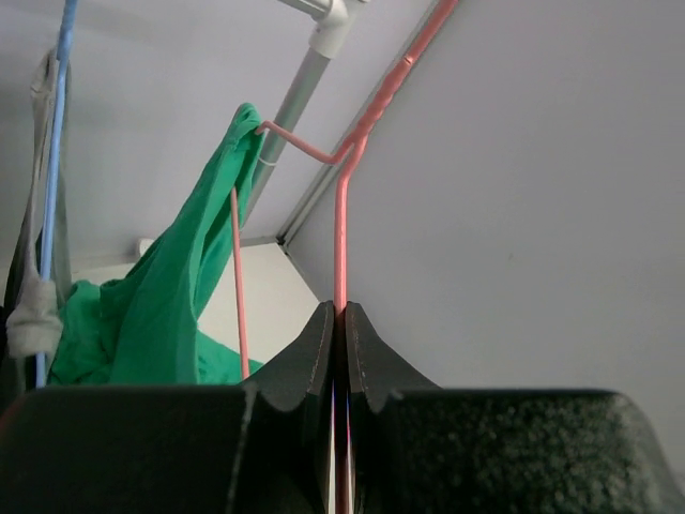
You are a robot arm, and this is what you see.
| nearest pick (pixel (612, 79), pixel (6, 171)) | Pixel (6, 171). |
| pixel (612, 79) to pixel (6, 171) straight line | 77.1 cm. |
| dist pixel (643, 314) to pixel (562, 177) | 22.4 cm. |
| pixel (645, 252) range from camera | 57.1 cm. |
